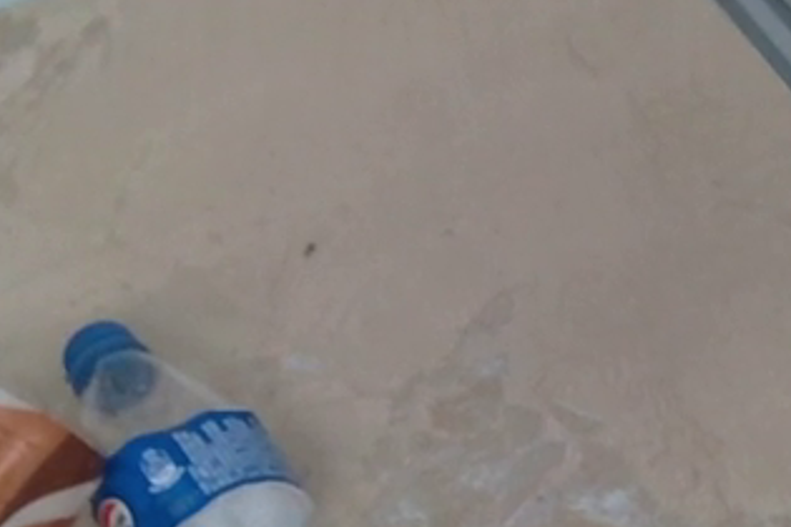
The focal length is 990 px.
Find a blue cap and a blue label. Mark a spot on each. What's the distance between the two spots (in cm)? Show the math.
Blue cap: pixel (104, 340), depth ≈ 37.6 cm
Blue label: pixel (164, 478), depth ≈ 32.1 cm
Difference in the image plane ≈ 5.8 cm
Depth difference = 37.6 - 32.1 = 5.5 cm
Straight-line distance = sqrt(difference in the image plane^2 + depth difference^2) = sqrt(5.8^2 + 5.5^2) = 8.0 cm
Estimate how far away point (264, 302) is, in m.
0.412
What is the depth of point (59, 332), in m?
0.422
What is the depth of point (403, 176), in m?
0.436
